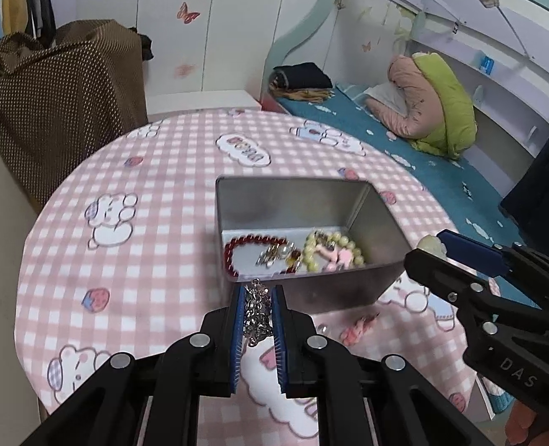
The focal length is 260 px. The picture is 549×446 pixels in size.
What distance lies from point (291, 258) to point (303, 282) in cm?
8.2

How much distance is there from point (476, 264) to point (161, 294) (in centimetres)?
23.8

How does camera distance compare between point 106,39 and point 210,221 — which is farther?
point 106,39

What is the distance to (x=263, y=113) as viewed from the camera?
1.507ft

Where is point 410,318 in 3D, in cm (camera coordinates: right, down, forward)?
(13.4, 9.2, 21.3)

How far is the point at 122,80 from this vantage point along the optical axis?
64.9 centimetres

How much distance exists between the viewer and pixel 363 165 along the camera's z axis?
392mm

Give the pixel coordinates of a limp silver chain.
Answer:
(258, 310)

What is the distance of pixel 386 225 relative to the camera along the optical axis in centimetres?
21.3

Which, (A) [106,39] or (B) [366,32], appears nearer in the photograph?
(A) [106,39]

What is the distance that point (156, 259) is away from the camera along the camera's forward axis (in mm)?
211

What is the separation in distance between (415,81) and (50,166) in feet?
5.752

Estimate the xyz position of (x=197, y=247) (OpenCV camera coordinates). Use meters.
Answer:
(-0.071, 0.022, 0.230)

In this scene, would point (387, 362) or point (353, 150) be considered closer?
point (387, 362)

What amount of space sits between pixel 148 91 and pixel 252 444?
158.6 centimetres

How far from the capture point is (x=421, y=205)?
0.348 meters

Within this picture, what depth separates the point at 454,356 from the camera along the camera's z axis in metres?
0.187

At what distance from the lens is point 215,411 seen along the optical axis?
0.137 m

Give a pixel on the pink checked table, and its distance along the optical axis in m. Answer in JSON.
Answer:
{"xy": [157, 192], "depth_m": 0.269}
